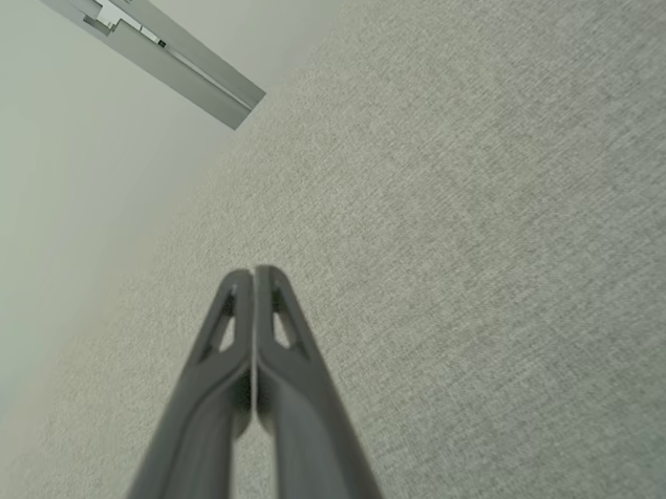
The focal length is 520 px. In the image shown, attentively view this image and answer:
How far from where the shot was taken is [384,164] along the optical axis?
0.854 ft

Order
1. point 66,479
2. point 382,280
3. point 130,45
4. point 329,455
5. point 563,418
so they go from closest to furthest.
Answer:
point 329,455, point 563,418, point 382,280, point 66,479, point 130,45

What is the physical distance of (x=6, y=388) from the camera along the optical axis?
1.043 meters

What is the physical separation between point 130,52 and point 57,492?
0.543 meters

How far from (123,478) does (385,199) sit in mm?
229

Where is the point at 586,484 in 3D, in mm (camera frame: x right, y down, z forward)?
(67, 64, 154)

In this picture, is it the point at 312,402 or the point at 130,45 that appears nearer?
the point at 312,402

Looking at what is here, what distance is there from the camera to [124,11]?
62.2cm

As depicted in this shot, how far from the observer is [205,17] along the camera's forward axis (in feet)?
2.143

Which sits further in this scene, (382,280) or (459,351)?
(382,280)

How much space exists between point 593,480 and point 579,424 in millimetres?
15

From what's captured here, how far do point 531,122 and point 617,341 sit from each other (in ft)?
0.295

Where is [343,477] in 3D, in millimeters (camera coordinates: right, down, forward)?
(1, 27, 63)

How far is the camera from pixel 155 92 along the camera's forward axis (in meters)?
0.700

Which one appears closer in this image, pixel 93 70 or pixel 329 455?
pixel 329 455

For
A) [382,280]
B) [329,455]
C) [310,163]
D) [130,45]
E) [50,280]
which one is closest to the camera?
[329,455]

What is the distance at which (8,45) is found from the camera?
0.610m

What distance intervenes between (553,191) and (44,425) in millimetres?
464

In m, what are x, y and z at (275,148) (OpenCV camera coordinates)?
(-0.040, -0.069, 0.354)

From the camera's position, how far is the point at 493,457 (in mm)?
171

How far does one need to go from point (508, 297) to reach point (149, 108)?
653 mm

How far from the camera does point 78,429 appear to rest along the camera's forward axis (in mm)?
379

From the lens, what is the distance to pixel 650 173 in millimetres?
175
